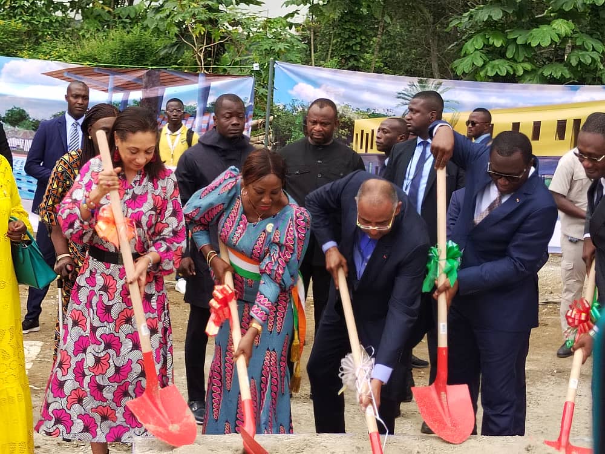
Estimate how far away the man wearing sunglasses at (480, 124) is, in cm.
757.8
